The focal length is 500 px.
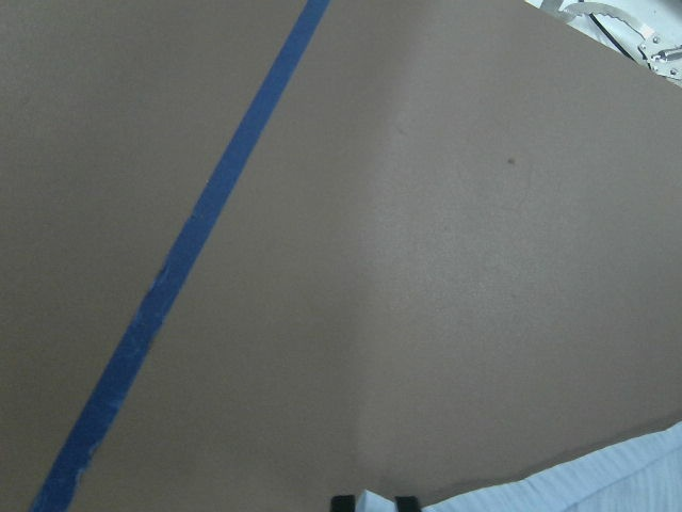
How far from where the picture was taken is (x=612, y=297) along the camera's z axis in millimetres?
238

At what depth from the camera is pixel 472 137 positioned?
249 millimetres

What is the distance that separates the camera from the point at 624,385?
0.22 m

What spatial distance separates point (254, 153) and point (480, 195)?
0.11 metres

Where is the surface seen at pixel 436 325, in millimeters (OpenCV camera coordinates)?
(40, 28, 207)

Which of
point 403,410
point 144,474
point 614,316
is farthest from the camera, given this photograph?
point 614,316

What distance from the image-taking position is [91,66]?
0.20 m

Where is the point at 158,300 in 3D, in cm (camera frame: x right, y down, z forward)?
(-6.6, 1.5, 18.0)

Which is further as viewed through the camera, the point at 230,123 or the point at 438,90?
the point at 438,90

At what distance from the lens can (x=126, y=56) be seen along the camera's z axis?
0.21m

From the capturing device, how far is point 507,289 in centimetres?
22.3

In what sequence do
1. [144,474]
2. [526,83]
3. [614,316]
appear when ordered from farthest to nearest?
[526,83]
[614,316]
[144,474]

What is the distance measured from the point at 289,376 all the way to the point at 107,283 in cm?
7.3

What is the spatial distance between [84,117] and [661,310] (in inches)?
10.88

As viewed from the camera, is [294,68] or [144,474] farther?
[294,68]

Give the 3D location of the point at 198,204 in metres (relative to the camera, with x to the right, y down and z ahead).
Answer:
(-0.057, -0.022, 0.197)

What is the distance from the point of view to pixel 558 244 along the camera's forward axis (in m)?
0.24

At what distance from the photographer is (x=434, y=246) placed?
0.22 metres

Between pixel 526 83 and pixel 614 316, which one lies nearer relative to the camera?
pixel 614 316

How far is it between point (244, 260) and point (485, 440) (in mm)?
118

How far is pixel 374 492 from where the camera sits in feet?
0.58

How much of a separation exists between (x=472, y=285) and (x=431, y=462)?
77mm

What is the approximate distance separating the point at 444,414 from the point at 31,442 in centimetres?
14.4
